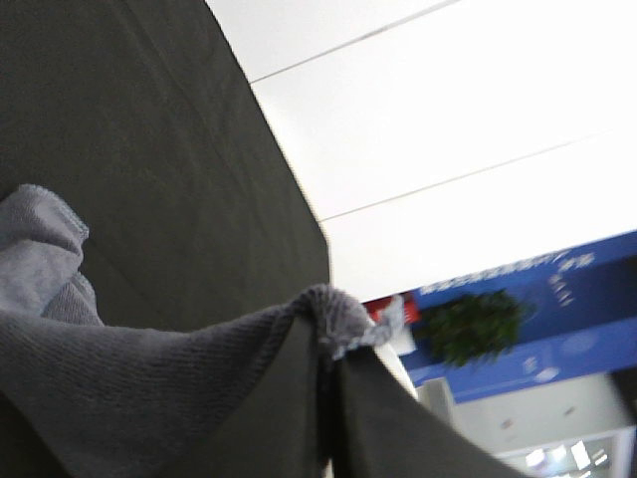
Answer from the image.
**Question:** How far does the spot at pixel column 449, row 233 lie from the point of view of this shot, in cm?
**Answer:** In this image, the depth of the spot at pixel column 449, row 233 is roughly 125.0 centimetres.

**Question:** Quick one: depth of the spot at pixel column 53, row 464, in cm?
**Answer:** The camera sees the spot at pixel column 53, row 464 at a depth of 26.8 centimetres.

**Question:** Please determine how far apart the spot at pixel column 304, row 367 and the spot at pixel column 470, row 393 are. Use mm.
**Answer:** The 3D distance between the spot at pixel column 304, row 367 and the spot at pixel column 470, row 393 comes to 6196 millimetres.

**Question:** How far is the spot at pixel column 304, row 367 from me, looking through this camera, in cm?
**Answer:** The spot at pixel column 304, row 367 sits 8.9 centimetres from the camera.

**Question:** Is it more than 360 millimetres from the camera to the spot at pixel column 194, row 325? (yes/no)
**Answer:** Yes.

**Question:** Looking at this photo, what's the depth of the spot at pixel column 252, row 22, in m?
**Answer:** Measured from the camera, the spot at pixel column 252, row 22 is 0.860 metres away.

